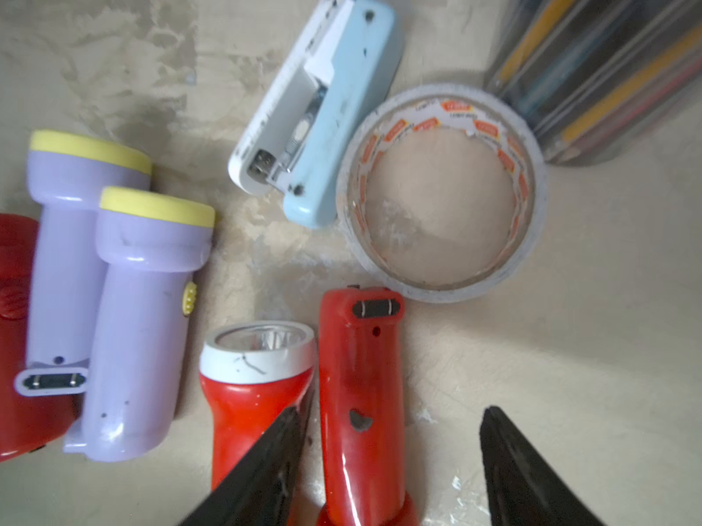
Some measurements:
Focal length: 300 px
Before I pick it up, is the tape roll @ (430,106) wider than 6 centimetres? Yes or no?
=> yes
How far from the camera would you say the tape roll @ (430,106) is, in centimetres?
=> about 13.7 centimetres
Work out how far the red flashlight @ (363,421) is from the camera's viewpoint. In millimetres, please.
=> about 117 millimetres
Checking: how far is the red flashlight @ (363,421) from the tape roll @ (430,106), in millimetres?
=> about 131 millimetres
